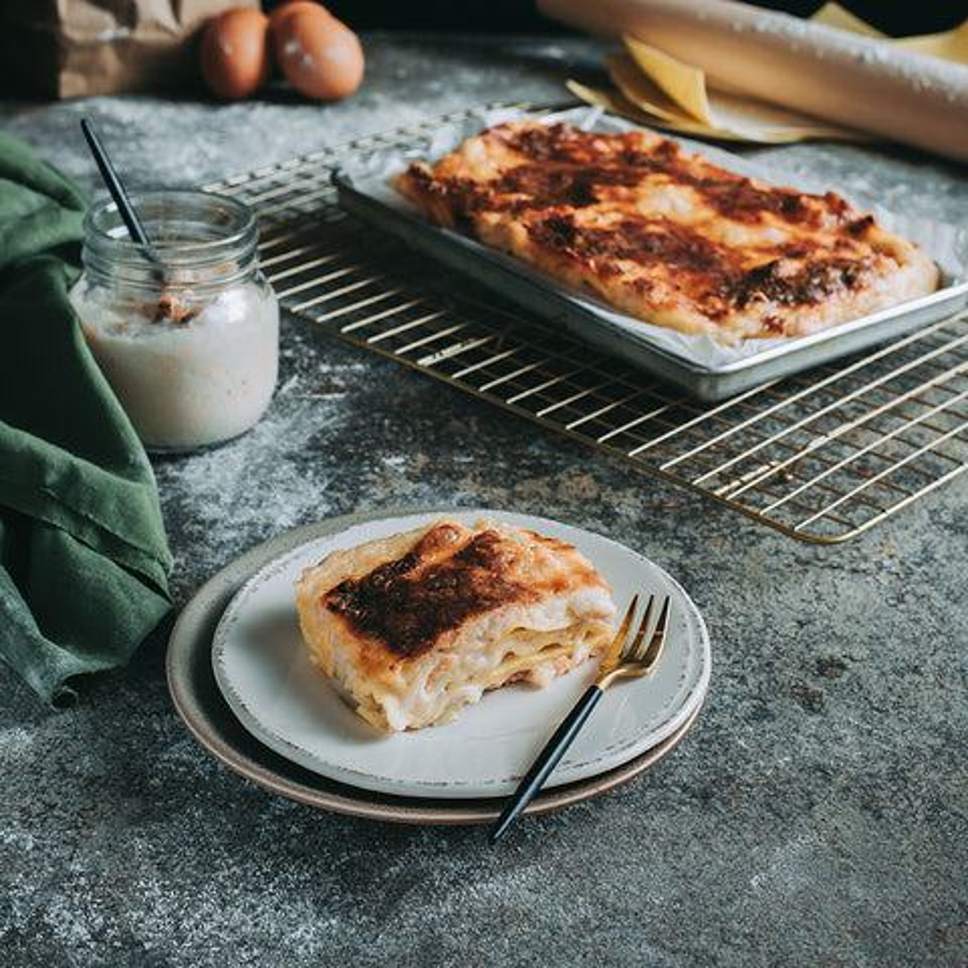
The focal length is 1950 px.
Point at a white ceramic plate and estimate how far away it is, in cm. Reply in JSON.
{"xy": [482, 727], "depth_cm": 74.7}
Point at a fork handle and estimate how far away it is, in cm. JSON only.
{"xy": [547, 761], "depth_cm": 71.3}
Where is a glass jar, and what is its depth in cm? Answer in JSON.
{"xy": [180, 317], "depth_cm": 94.0}
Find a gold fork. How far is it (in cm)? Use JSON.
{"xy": [610, 670], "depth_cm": 76.6}
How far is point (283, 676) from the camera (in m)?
0.763
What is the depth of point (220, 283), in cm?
93.9
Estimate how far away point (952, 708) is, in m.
0.813
